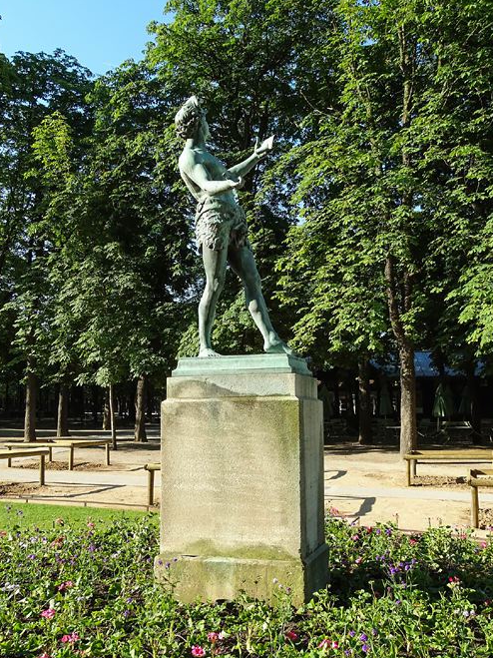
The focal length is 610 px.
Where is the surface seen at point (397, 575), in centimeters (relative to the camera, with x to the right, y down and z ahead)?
(124, 202, 492)

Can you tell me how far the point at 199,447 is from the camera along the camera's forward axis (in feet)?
15.5

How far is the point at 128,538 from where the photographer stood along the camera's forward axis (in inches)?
252

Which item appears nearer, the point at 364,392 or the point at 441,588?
the point at 441,588

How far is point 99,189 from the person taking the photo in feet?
68.8

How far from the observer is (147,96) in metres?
21.9

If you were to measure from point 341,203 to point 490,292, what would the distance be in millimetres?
4392

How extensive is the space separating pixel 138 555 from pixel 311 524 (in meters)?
1.88

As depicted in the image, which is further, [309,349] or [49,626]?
[309,349]

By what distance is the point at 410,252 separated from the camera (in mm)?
15660

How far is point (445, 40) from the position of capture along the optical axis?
52.3 ft

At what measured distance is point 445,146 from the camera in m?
16.2

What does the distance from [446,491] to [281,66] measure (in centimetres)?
1501

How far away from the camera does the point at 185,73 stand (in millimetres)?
20332

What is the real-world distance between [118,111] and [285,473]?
62.7 ft

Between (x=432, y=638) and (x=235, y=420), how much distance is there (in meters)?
1.98

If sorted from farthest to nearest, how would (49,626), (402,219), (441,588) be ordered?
(402,219)
(441,588)
(49,626)

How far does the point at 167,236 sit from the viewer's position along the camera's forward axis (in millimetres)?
21003

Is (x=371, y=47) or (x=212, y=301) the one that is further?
(x=371, y=47)

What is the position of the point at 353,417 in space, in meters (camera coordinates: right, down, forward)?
(5.74, 4.76, 32.46)

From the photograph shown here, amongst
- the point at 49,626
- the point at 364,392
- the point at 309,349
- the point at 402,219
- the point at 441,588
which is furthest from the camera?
the point at 364,392

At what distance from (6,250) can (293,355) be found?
2335cm

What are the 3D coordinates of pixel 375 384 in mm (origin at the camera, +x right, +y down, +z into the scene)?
(8523, 3701, 40033)
